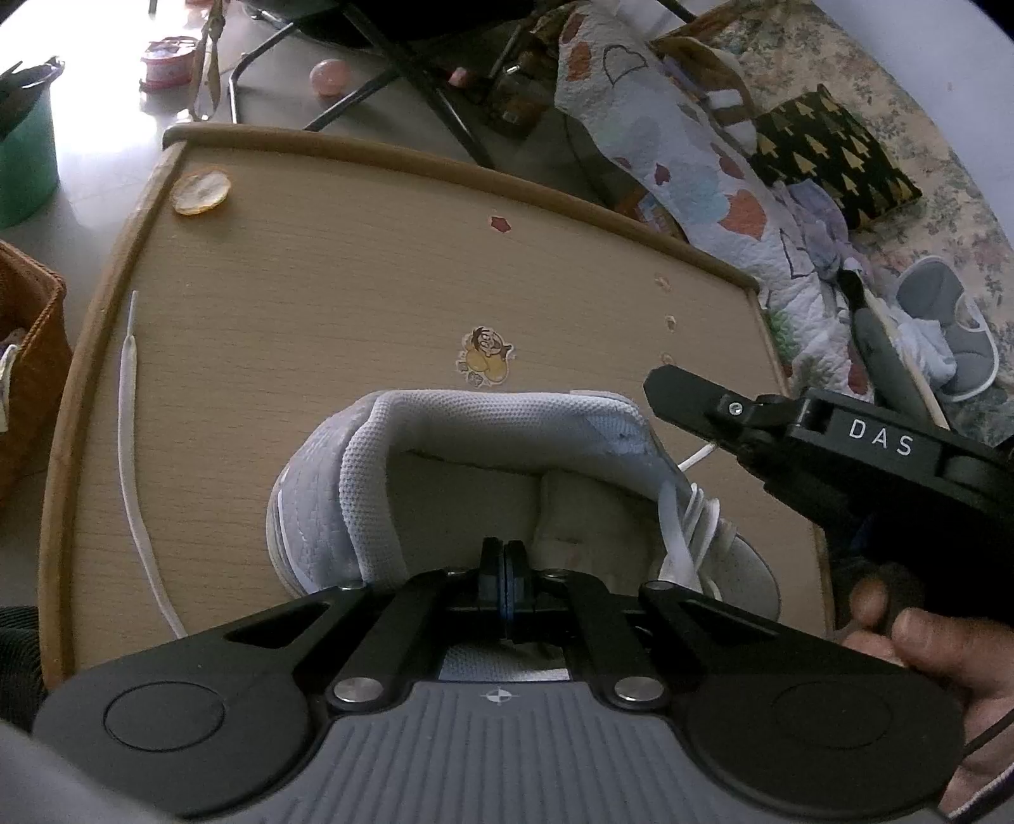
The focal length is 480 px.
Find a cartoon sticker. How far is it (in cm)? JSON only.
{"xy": [484, 357], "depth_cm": 20.9}
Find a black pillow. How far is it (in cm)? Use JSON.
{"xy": [831, 158], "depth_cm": 77.0}
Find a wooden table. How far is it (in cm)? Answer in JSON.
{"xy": [330, 285], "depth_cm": 18.8}
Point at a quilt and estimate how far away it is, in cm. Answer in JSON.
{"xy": [685, 165], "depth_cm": 73.0}
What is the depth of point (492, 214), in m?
0.249
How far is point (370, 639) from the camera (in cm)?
7.1
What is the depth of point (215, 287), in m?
0.163
